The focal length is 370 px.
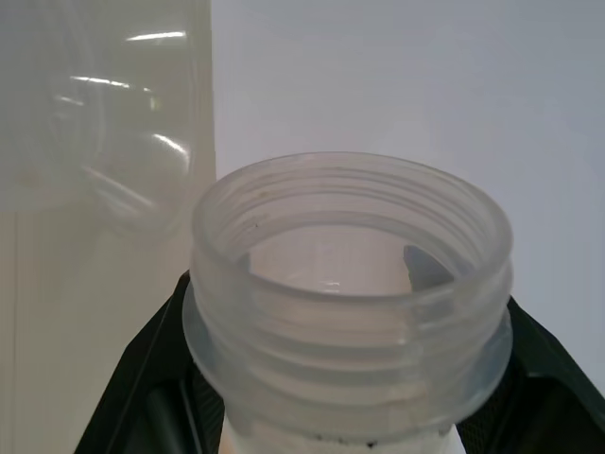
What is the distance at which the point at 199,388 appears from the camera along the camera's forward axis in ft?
0.214

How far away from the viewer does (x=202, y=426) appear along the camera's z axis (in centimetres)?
6.7

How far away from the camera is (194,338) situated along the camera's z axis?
68mm

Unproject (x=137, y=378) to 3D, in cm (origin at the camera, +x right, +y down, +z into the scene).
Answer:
(-2.7, 2.5, 6.1)

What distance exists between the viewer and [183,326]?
0.069 meters

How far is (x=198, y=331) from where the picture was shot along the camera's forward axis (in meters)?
0.070

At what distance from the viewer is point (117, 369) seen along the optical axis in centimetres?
6.3

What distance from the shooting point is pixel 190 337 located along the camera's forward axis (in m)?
0.068

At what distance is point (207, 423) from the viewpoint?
0.224 feet

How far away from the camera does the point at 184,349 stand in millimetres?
65
